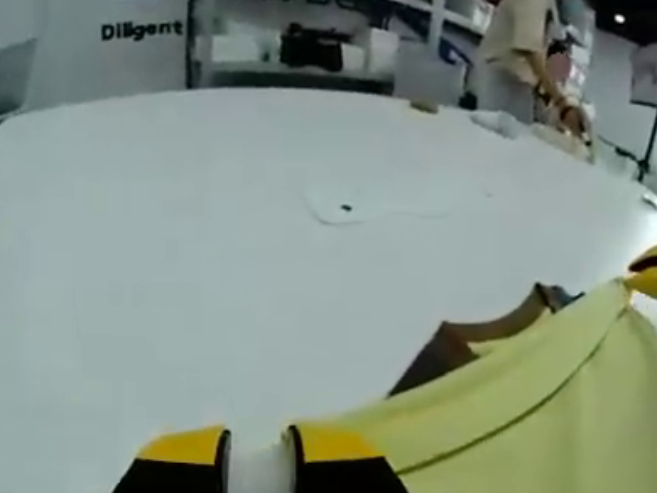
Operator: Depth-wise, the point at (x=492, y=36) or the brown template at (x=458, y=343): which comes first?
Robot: Should be the brown template at (x=458, y=343).
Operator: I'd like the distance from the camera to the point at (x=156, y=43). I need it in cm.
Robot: Roughly 183.4 cm from the viewpoint.
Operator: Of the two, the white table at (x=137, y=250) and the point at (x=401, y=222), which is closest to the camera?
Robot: Closer: the white table at (x=137, y=250)
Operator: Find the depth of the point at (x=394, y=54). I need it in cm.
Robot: It's roughly 201.3 cm from the lens.
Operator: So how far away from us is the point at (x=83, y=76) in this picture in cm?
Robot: Around 167.7 cm.
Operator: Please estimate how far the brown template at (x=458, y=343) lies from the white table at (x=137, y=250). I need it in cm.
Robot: I get 21.6 cm.
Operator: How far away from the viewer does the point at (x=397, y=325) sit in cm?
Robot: I'd estimate 20.7 cm.
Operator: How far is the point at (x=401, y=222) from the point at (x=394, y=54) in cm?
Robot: The distance is about 210.2 cm.
